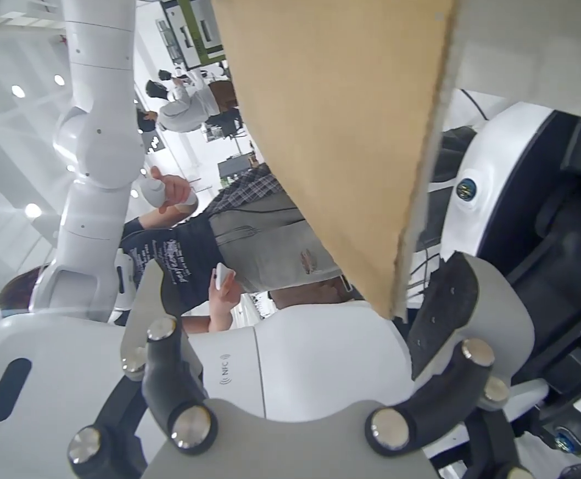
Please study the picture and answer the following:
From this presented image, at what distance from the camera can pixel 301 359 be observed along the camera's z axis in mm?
315

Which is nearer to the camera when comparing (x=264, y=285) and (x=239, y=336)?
(x=239, y=336)

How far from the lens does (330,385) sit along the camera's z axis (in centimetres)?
29.3

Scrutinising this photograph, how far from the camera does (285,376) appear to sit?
0.30m

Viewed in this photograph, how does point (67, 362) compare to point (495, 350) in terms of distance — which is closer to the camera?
point (495, 350)

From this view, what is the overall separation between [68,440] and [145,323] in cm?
27.3

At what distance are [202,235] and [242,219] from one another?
0.12 metres

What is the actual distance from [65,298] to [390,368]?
0.51 meters

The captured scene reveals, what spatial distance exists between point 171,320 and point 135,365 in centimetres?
1.6

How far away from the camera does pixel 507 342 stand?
6.7 cm

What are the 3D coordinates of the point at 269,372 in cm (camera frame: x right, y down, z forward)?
(-2.7, 15.7, 30.0)

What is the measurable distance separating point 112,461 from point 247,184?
0.75 m

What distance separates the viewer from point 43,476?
209 millimetres

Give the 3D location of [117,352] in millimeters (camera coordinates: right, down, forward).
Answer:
(-209, 136, 308)

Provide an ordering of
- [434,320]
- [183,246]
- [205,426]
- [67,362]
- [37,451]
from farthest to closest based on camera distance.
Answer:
[183,246], [67,362], [37,451], [434,320], [205,426]

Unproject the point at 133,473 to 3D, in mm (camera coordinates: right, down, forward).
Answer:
(-41, 60, 62)

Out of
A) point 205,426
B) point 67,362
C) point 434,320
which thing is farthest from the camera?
point 67,362

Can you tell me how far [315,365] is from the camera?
1.022 ft

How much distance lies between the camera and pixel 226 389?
286 millimetres

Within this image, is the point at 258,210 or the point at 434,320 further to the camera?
the point at 258,210

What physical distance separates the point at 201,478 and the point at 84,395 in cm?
31.1

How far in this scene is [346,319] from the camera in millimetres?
361

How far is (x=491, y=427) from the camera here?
2.50 inches
